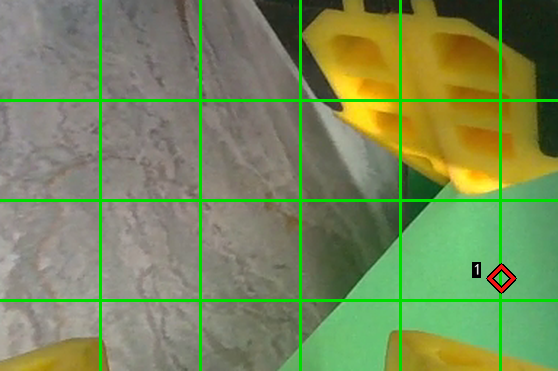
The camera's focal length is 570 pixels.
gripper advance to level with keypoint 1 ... 4.2 cm
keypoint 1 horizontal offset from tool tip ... right by 6.3 cm
